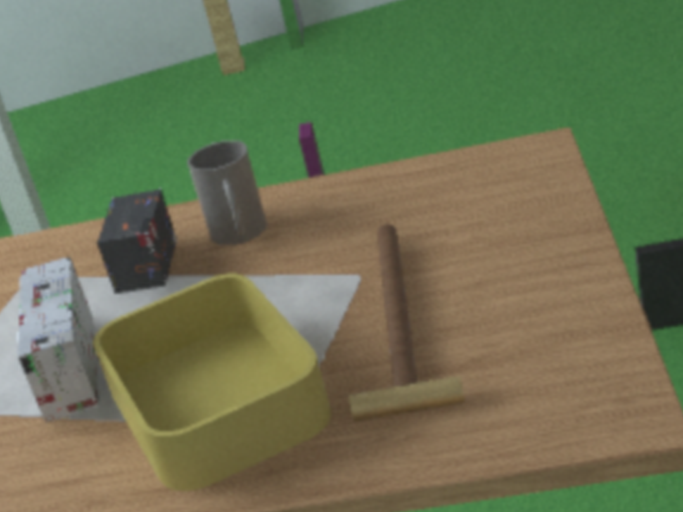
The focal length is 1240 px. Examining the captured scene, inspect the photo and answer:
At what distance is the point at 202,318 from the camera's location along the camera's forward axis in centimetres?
139.2

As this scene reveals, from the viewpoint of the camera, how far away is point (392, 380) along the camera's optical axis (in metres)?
1.254

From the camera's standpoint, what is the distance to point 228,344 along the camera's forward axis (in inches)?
54.42

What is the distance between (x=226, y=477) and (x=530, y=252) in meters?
0.457

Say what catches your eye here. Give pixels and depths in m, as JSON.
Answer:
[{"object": "hammer", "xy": [401, 349], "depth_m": 1.274}, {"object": "box", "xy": [58, 340], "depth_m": 1.293}, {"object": "mug", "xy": [228, 193], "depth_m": 1.513}]

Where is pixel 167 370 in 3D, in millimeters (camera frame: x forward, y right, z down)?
(1363, -194, 128)

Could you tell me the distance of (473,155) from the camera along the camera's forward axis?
165.6cm

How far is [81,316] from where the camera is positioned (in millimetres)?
1400

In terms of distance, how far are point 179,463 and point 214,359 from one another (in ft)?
0.698

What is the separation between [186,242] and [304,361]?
41.9 cm

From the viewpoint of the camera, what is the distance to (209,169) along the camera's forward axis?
1528 mm

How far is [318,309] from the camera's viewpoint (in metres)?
1.413

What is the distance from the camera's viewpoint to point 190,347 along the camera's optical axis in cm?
139.4

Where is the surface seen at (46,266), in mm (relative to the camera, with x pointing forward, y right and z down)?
(1437, -348, 12)
